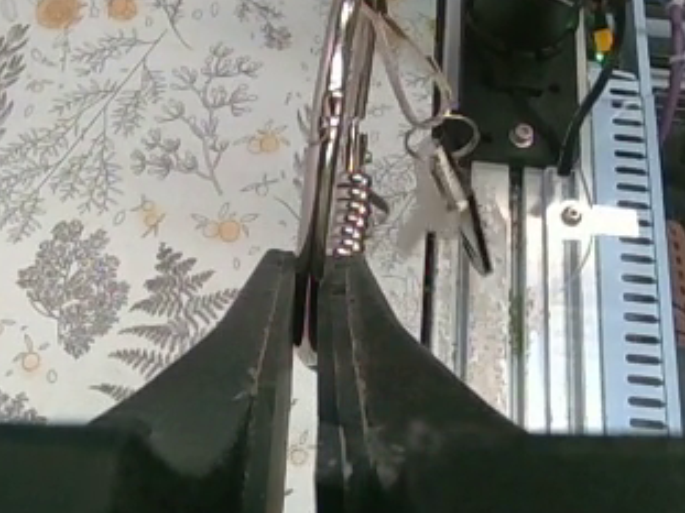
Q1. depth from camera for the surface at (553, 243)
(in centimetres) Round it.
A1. 48 centimetres.

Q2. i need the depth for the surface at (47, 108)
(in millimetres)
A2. 490 millimetres.

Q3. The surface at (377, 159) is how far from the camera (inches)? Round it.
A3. 19 inches.

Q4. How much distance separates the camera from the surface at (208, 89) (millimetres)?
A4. 501 millimetres.

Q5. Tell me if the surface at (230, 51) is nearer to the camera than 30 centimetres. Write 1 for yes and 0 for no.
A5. 0

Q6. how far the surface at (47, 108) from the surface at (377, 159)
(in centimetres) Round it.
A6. 19 centimetres.

